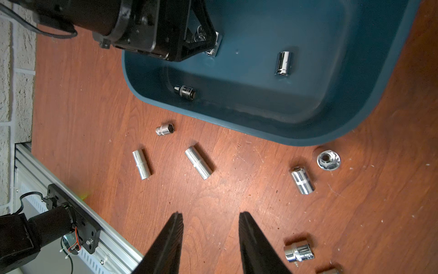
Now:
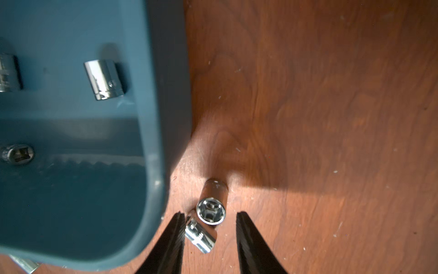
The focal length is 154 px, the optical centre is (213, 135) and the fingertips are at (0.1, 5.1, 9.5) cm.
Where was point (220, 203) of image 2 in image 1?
[337, 156]
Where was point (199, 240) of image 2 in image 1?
[302, 183]
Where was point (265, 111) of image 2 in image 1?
[383, 110]
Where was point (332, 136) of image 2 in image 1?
[432, 138]
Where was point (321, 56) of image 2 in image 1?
[436, 86]
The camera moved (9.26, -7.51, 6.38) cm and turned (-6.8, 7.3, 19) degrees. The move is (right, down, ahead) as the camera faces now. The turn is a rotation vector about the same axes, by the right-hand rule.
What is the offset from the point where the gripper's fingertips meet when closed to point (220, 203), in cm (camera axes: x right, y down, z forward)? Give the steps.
Same point in image 1: (337, 156)
Lens distortion: small
Without the rotation = (337, 156) rotated by (6.8, -7.3, -19) degrees = (306, 102)
Shift in y = 102 - 203 = -101 px
Pixels from centre = 102 - 135 = -33 px
Depth = (focal length * move down - pixels from centre * move ahead) / shift = (154 * (-7.51) - (-33) * 6.38) / (-101) = (-1156.54 - (-210.54)) / (-101) = -946 / (-101) = 9.4 cm
Right of the camera ~ 0.4 cm
Down from the camera ~ 3.9 cm
Offset = (right, down, depth) - fingertips = (0.4, 3.9, 9.4) - (0.1, 5.1, 9.5) = (0.3, -1.2, -0.1) cm
Is that point where the fingertips would close? maybe
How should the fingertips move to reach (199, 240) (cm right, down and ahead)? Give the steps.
Same point in image 1: (302, 183)
Lens distortion: small
Without the rotation = (302, 183) rotated by (6.8, -7.3, -19) degrees = (283, 136)
Shift in y = 136 - 240 = -104 px
Pixels from centre = 136 - 135 = 1 px
Depth = (focal length * move down - pixels from centre * move ahead) / shift = (154 * (-7.51) - 1 * 6.38) / (-104) = (-1156.54 - 6.38) / (-104) = -1162.92 / (-104) = 11.2 cm
Right of the camera ~ -1.1 cm
Down from the camera ~ 7.1 cm
Offset = (right, down, depth) - fingertips = (-1.1, 7.1, 11.2) - (0.1, 5.1, 9.5) = (-1.2, 2.0, 1.7) cm
Is that point where the fingertips would close? no
